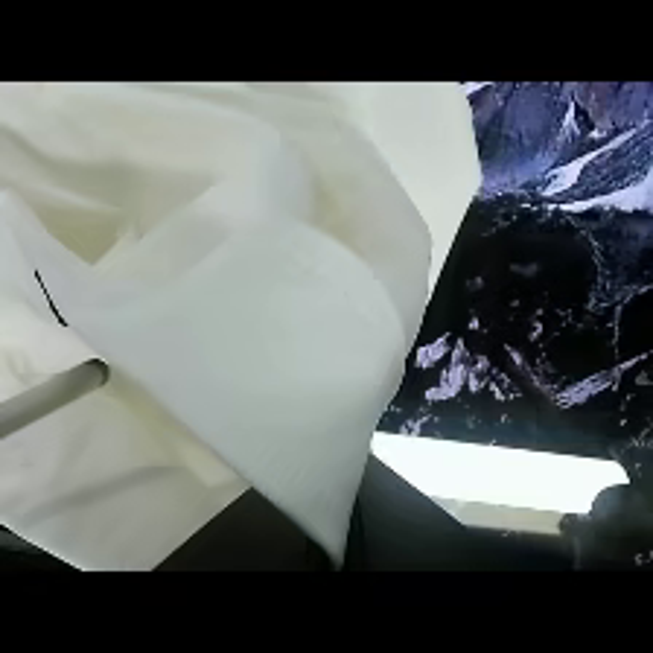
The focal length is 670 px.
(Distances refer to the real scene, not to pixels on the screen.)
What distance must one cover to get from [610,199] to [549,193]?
0.128 feet

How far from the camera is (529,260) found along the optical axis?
1.447 ft

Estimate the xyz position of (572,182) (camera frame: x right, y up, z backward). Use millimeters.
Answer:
(184, 115, -429)

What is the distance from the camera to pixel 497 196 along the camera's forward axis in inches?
17.03

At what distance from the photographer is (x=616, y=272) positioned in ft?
1.450

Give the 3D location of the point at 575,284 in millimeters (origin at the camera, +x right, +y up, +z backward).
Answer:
(193, 52, -444)

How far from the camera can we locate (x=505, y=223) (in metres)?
0.436

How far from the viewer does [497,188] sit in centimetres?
43.1

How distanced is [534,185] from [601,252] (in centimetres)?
6.4

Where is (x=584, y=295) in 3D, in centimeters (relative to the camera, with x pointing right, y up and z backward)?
(19.9, 4.4, -44.6)

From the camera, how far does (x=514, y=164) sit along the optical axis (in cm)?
42.8

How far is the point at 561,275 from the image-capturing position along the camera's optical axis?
1.453 feet

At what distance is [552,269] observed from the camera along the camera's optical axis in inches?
17.41

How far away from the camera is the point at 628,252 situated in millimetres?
438

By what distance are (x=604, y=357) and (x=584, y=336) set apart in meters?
0.020
